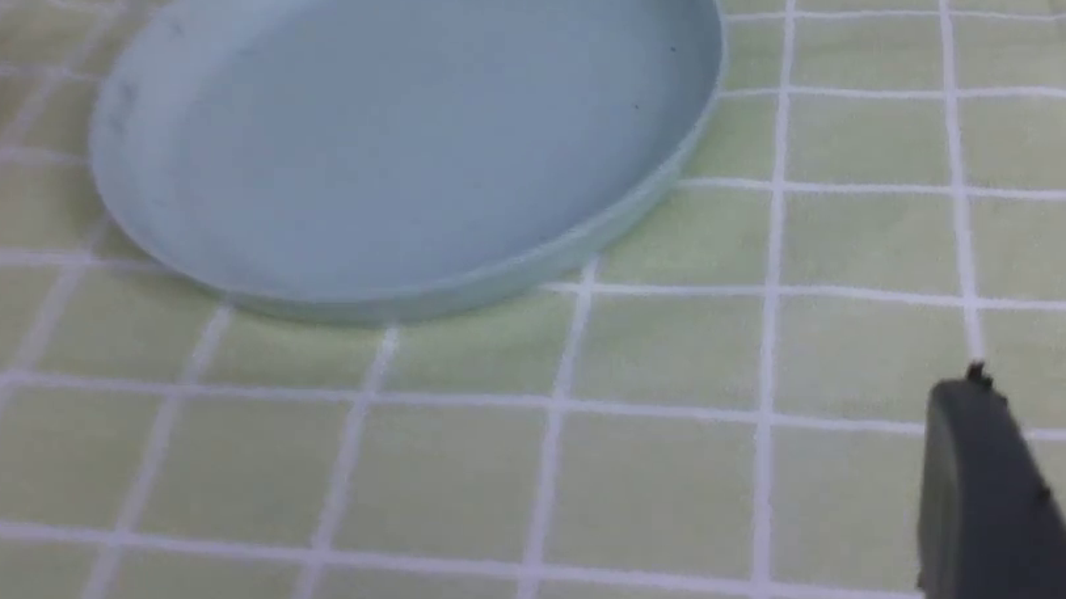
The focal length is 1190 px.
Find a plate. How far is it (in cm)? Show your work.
Location: (403, 113)
Edge pixels: (95, 180), (725, 42)
Apparent span = √((725 - 95)² + (180 - 42)²) = 645 px
True span ≈ 18.2 cm
Distance = focal length × true span / apparent span = 1190 × 18.2 / 645 = 33.6 cm
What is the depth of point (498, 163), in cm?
34.0
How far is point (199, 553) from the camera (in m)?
0.262
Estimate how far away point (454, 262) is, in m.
0.311
